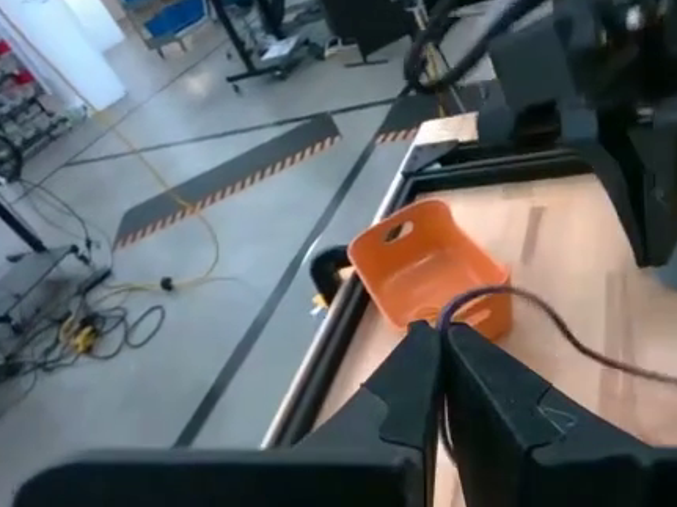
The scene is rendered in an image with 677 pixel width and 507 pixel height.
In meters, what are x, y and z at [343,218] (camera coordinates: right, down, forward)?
(0.027, -0.157, 2.334)

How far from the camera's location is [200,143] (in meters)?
3.91

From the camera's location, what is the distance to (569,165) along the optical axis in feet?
1.66

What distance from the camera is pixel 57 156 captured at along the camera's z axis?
17.166 feet

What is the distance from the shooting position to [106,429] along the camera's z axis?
1.92 metres

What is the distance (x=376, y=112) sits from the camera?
10.102 ft

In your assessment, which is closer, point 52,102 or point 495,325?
point 495,325

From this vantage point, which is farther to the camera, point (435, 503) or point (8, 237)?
point (8, 237)

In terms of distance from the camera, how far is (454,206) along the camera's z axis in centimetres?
55.5

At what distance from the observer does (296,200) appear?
2.65 metres

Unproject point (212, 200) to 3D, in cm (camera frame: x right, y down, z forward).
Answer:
(-72.2, -31.1, 306.7)

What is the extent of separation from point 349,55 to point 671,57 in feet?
13.86

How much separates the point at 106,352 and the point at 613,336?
7.589 ft

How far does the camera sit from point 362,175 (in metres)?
2.57

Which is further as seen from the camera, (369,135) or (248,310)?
(369,135)

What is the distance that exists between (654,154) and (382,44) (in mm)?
3658

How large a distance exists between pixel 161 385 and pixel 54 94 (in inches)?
187.69

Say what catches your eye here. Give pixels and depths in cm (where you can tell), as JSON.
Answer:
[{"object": "orange basket", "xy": [431, 270], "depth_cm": 48.6}, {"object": "thin dark band", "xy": [564, 333]}]
